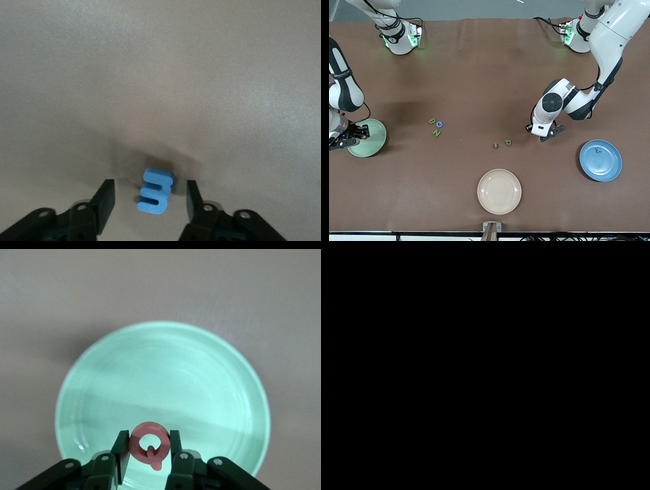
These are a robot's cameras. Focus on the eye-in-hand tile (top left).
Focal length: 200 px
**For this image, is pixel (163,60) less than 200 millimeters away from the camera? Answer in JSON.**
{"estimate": true}

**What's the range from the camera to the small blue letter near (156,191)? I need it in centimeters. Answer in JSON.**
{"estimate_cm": 15.1}

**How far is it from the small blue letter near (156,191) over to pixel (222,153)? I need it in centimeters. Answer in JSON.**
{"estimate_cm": 5.9}

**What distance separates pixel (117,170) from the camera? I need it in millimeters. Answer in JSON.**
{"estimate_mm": 161}

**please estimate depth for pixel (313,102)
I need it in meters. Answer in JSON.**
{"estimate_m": 0.140}

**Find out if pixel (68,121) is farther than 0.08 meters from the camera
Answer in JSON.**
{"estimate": true}

